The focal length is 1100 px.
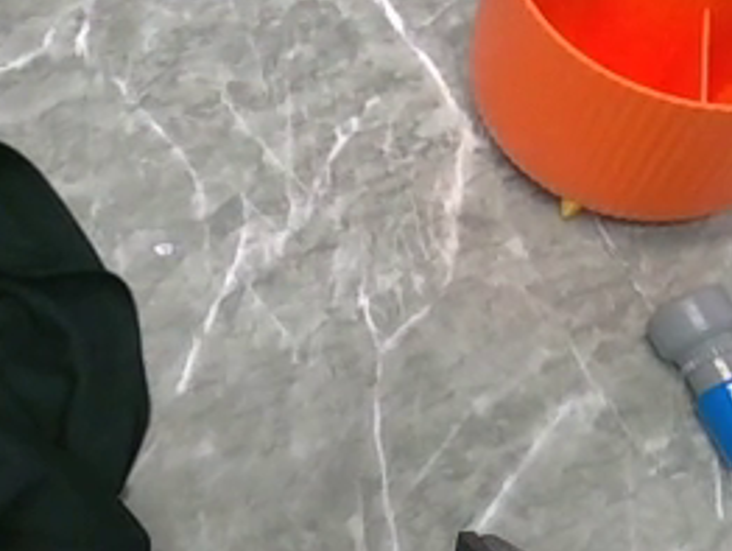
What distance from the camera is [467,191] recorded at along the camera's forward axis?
0.50m

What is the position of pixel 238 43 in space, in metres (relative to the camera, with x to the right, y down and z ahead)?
(-0.060, -0.107, 0.522)

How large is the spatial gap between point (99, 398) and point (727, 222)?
279 millimetres

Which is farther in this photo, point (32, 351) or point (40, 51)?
point (40, 51)

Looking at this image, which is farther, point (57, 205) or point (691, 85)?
point (57, 205)

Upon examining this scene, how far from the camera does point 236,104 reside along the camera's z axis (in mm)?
504

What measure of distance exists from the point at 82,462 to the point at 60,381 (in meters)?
0.03

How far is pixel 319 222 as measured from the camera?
1.573ft

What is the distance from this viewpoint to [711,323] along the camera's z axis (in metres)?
0.44

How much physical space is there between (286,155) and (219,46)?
0.07 m

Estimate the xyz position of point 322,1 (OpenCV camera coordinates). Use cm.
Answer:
(-2.2, -12.8, 53.9)

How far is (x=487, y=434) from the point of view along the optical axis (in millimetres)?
440

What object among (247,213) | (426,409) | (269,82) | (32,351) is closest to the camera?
(32,351)

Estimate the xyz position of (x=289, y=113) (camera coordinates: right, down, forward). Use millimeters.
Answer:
(-36, -72, 505)

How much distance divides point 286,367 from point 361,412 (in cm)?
3.5

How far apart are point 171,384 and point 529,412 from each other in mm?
143

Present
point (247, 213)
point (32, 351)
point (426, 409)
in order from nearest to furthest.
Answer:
1. point (32, 351)
2. point (426, 409)
3. point (247, 213)

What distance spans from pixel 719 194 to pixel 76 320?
0.25 meters

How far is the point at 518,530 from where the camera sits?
423 millimetres

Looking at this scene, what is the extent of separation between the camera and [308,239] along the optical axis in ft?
1.56

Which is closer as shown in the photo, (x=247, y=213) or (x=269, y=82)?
(x=247, y=213)

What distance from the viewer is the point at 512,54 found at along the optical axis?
445mm

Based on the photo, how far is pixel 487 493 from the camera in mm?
428
